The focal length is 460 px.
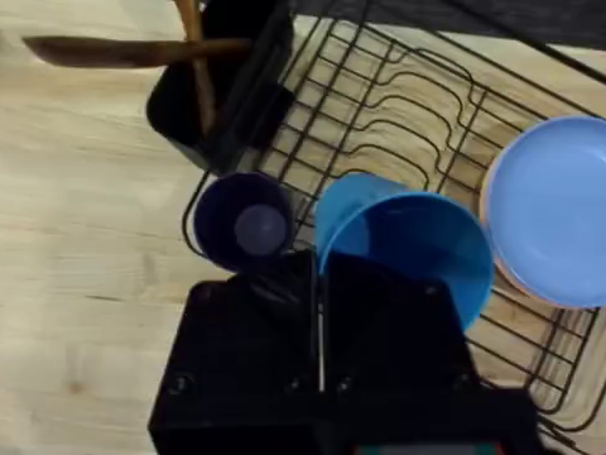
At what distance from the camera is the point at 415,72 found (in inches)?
19.26

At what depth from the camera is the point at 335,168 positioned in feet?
1.557

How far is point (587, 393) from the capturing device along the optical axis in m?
0.458

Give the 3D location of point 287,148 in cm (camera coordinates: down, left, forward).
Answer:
(-8.2, 1.6, 47.6)

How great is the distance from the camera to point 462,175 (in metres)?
0.479

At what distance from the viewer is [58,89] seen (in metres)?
0.477

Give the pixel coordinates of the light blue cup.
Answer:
(408, 247)

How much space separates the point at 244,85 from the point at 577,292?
356 mm

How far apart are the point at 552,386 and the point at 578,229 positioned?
0.157 m

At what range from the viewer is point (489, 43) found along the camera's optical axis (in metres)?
0.494

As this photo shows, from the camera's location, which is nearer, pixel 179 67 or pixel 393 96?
pixel 179 67

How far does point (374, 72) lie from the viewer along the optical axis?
48.8cm

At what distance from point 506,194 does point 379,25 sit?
224 mm

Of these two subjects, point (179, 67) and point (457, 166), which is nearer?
point (179, 67)

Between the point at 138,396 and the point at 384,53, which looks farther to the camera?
the point at 384,53

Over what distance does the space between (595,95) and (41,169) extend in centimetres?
58.6

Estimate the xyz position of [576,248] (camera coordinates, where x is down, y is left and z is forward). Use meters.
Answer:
(0.020, -0.265, 0.443)

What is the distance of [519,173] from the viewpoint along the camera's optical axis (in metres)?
0.442
